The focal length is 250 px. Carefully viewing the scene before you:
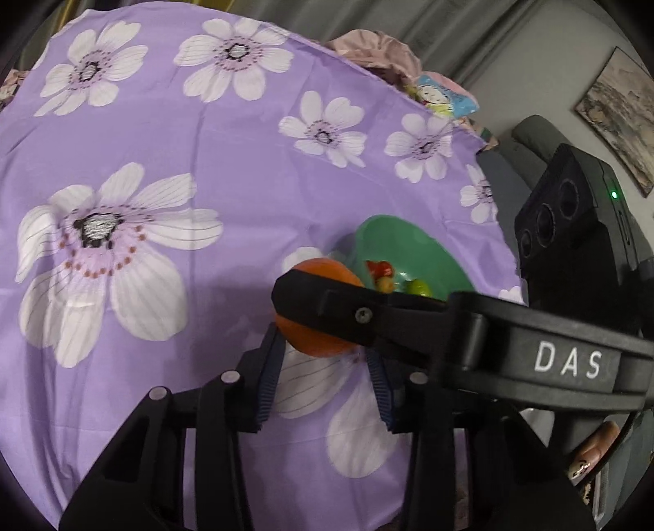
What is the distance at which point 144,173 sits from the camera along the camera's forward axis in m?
0.226

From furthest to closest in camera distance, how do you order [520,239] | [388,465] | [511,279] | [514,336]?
[511,279] > [388,465] > [520,239] > [514,336]

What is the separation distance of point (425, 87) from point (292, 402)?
0.822m

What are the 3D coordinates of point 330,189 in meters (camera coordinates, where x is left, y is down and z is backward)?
(-0.004, -0.129, -0.405)

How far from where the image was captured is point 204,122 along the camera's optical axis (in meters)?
0.345

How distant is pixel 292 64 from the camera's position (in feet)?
1.362

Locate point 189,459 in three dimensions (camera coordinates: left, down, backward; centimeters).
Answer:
(9.4, 13.1, -11.3)

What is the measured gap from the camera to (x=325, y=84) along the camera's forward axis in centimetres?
48.0

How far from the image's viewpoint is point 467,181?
68.2cm

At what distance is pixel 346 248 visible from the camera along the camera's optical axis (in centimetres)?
33.1

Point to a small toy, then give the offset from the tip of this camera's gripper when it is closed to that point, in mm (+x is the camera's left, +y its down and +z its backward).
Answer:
(442, 98), offset (-332, -527, -423)

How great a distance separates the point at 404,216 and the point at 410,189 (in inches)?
8.26

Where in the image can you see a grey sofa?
[540, 135]

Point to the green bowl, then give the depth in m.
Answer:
[409,245], 0.332 m

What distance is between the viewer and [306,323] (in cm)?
8.3

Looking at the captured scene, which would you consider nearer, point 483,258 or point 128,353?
point 128,353

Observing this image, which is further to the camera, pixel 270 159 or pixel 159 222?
pixel 270 159

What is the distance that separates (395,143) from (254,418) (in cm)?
72.3

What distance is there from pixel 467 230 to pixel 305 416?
683 millimetres

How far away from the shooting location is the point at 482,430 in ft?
0.168

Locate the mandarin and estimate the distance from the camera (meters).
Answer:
(315, 339), 0.098 meters
